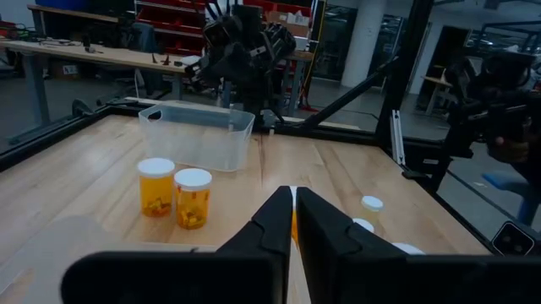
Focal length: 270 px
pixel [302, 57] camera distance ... 2.15 metres
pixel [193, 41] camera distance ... 3.92 metres
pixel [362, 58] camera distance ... 4.73 metres
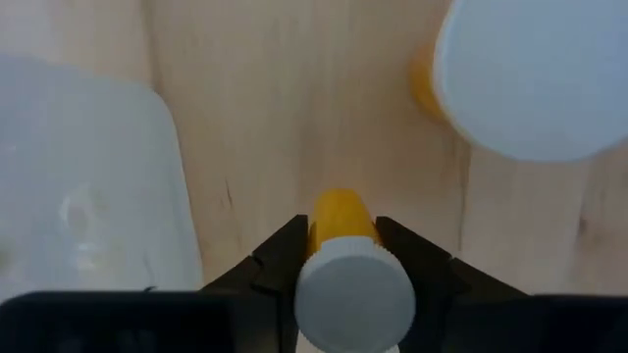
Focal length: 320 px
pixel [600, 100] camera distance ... 0.07 metres
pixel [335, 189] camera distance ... 0.14 metres
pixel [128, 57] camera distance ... 0.14 metres
